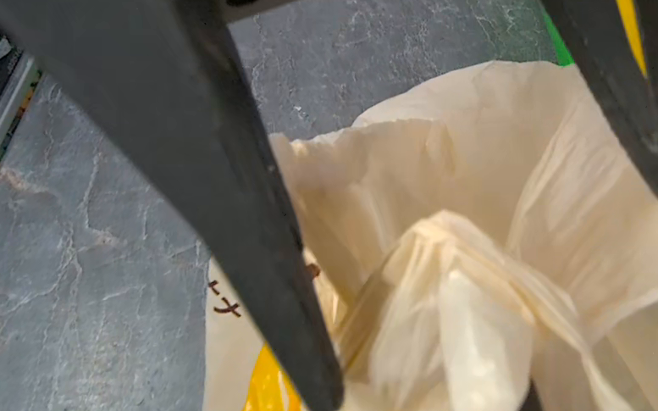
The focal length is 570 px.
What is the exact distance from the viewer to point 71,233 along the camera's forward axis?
0.445 meters

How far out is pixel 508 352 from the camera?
82 mm

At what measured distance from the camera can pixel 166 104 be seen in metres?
0.082

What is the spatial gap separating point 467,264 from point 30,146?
455 millimetres

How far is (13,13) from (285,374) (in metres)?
0.058

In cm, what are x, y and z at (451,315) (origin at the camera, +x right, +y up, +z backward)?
(1.9, -1.5, -8.7)

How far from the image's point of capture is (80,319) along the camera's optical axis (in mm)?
414

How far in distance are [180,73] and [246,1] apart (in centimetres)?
4.9

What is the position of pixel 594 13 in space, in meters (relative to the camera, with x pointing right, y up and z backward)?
(0.060, 0.040, -0.116)

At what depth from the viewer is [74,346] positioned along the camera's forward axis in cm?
40.6

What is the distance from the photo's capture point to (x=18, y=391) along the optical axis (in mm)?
398

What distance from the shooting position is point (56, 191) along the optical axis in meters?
0.463

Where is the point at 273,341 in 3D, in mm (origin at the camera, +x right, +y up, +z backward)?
(-7, -18, -95)

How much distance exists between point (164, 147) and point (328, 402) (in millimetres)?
45

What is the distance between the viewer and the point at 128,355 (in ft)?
1.313

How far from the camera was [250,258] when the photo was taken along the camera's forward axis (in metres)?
0.090

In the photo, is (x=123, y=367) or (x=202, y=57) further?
(x=123, y=367)

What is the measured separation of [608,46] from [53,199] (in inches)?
16.58
